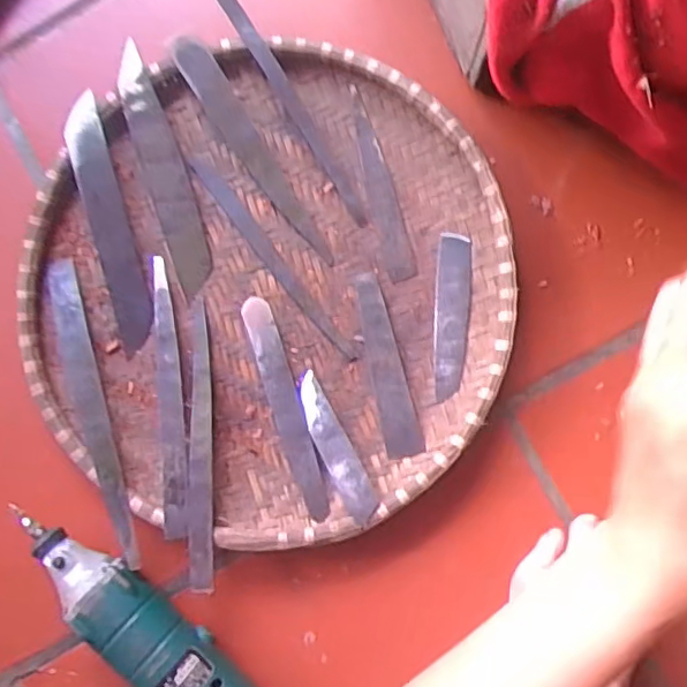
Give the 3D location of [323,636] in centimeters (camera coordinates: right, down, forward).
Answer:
(-1.4, 20.7, 45.5)

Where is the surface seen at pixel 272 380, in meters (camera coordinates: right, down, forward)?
(-0.050, 0.026, 0.453)

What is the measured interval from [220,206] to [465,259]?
176mm

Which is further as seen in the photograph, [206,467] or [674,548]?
[206,467]

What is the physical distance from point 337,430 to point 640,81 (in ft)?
0.907

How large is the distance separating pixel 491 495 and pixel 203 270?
0.258 meters

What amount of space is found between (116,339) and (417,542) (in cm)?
25.7

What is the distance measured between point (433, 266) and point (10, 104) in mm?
324

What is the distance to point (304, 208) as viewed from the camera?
0.456 meters

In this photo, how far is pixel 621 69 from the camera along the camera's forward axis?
1.118 feet

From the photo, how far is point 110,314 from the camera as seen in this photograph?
1.511 ft

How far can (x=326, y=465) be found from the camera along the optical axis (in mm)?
440

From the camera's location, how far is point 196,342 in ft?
1.485

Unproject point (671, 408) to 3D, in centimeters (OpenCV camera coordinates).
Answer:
(12.5, 2.5, 24.6)

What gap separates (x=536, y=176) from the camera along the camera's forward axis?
451 mm

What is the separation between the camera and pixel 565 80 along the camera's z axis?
361 millimetres

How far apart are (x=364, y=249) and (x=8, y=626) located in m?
0.557

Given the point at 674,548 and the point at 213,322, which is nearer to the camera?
the point at 674,548

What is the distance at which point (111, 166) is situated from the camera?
1.471 ft

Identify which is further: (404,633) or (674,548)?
(404,633)

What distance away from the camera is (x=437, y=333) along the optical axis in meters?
0.445
